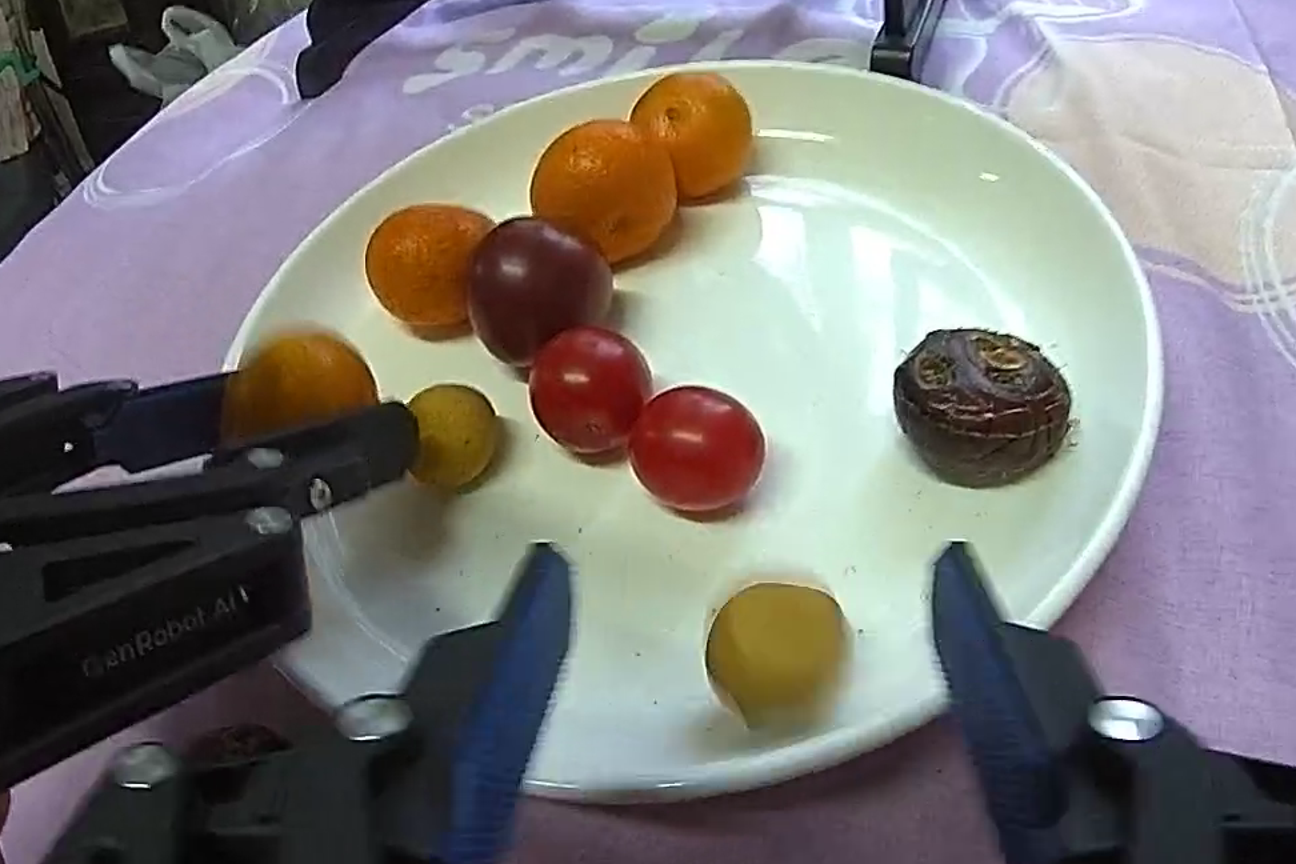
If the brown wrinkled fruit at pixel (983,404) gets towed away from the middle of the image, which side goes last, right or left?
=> left
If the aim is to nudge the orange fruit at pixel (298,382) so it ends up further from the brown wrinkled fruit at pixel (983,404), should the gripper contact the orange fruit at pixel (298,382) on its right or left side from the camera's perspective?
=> right
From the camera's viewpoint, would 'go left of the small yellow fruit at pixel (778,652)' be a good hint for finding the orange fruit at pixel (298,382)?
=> yes
